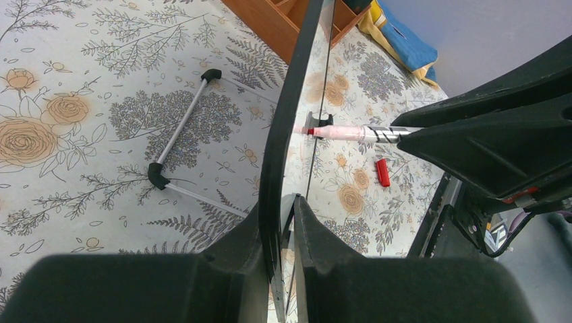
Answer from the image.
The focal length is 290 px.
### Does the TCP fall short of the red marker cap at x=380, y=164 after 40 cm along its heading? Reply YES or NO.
NO.

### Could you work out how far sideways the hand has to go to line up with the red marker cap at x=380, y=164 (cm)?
13.7 cm to the right, more or less.

